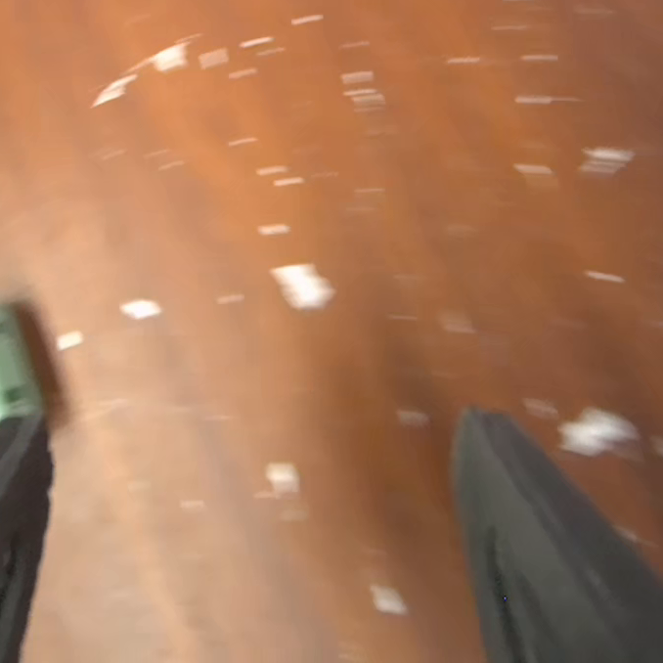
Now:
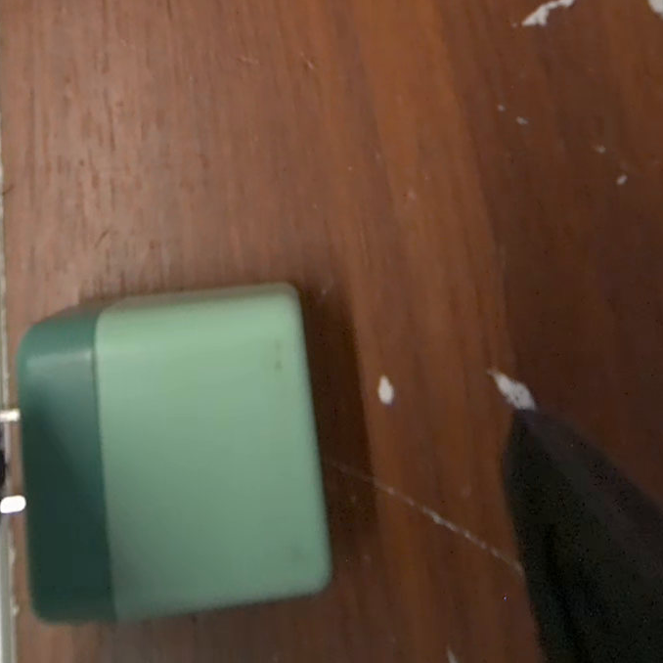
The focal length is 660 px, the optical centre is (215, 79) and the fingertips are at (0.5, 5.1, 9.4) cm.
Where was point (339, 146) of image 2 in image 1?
[16, 210]
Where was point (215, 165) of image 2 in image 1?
out of view
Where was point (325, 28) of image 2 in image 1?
out of view
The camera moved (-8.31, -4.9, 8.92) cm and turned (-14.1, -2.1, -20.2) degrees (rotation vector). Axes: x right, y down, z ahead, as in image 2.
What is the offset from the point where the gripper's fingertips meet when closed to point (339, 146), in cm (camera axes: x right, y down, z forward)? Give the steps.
Match in image 1: (16, 210)
Lens distortion: small
Without the rotation = (16, 210) rotated by (14.1, 2.1, 20.2) degrees = (39, -22)
Disparity in x = 39 - 339 = -300 px
Pixels from centre = 39 - 215 = -176 px
Depth = (focal length × move right - pixels from centre × move ahead) / disparity = (660 × (-8.31) - (-176) × 8.92) / (-300) = (-5484.6 - (-1569.92)) / (-300) = -3914.68 / (-300) = 13.0 cm
Right of the camera = (x - centre x) × depth / focal length = (339 - 215) × 13.0 / 660 = 2.4 cm
Down from the camera = (y - centre y) × depth / focal length = (146 - 79) × 13.0 / 660 = 1.3 cm
Offset = (right, down, depth) - fingertips = (2.4, 1.3, 13.0) - (0.5, 5.1, 9.4) = (1.9, -3.8, 3.6) cm
Between the fingers? no
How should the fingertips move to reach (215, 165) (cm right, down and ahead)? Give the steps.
Match in image 1: out of view, so can't triangulate
Estimated depth ≈ 13.2 cm
Right of the camera = (x - centre x) × depth / focal length = (215 - 215) × 13.2 / 660 = 0.0 cm
Down from the camera = (y - centre y) × depth / focal length = (165 - 79) × 13.2 / 660 = 1.7 cm
Offset = (right, down, depth) - fingertips = (0.0, 1.7, 13.2) - (0.5, 5.1, 9.4) = (-0.5, -3.4, 3.8) cm
Between the fingers? no
